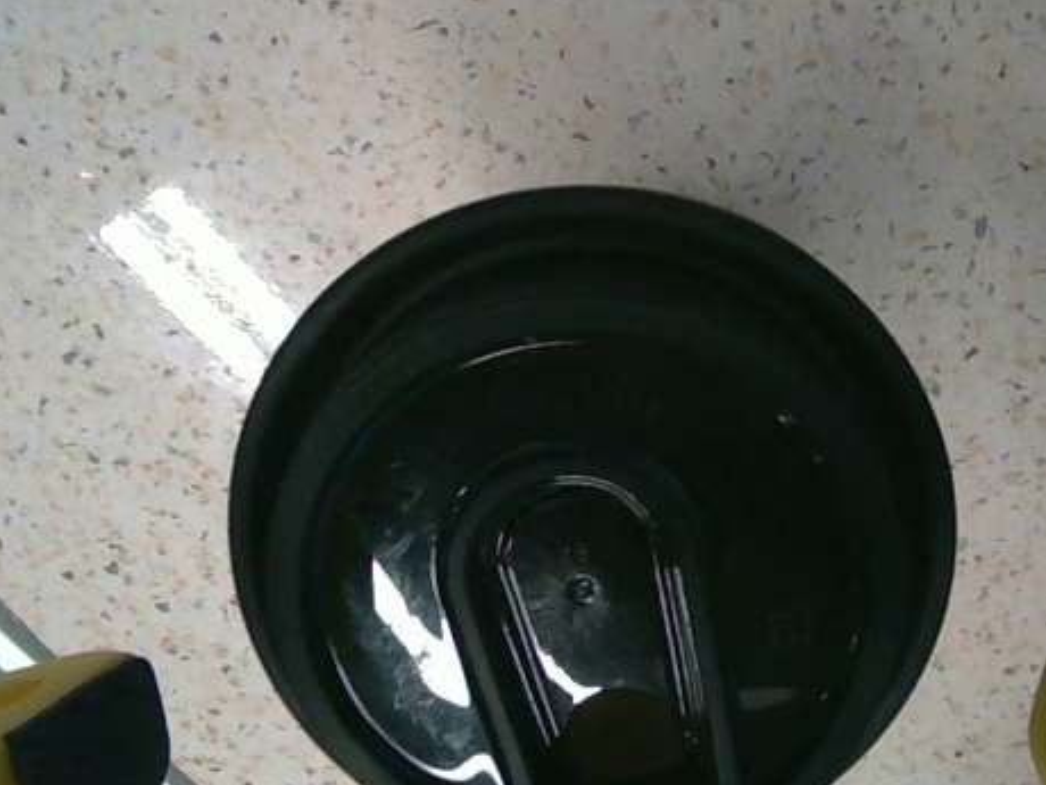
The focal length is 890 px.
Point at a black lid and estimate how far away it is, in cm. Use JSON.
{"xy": [417, 381], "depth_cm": 9.3}
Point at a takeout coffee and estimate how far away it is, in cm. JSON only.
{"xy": [594, 526], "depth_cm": 9.7}
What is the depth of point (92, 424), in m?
0.23
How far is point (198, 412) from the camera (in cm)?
22.4
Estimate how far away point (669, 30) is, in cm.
19.7
